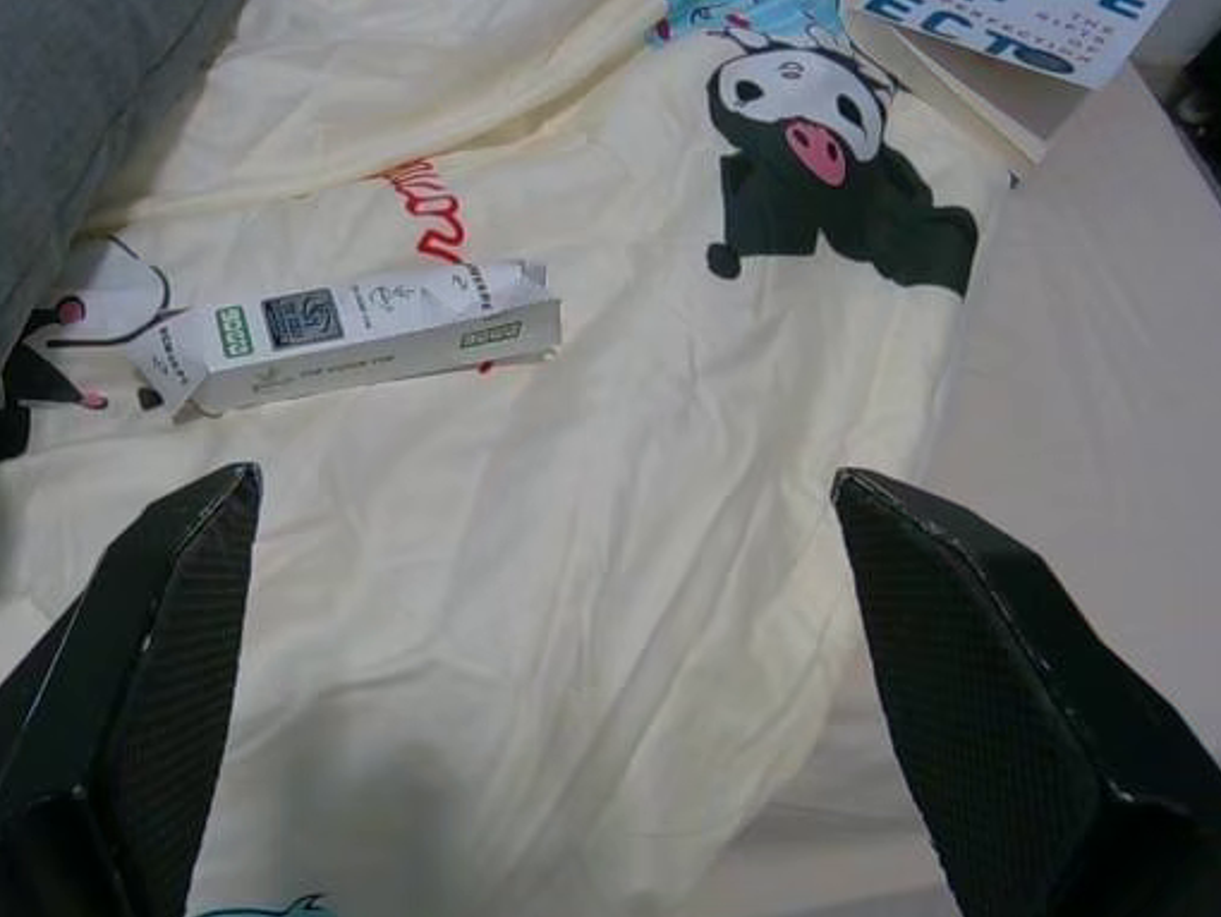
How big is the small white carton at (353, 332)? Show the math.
True size ≈ 14.6 cm
Edge pixels: (141, 371), (553, 297)
Apparent size = √((553 − 141)² + (371 − 297)²) = 419 px
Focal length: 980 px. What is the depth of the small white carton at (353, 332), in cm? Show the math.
Depth = focal length × true size ÷ apparent size = 980 × 14.6 ÷ 419 = 34.1 cm
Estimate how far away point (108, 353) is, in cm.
34.9
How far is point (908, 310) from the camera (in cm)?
45.9
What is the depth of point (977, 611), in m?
0.082
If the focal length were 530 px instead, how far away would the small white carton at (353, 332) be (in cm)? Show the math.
Depth = focal length × true size ÷ apparent size = 530 × 14.6 ÷ 419 = 18.5 cm
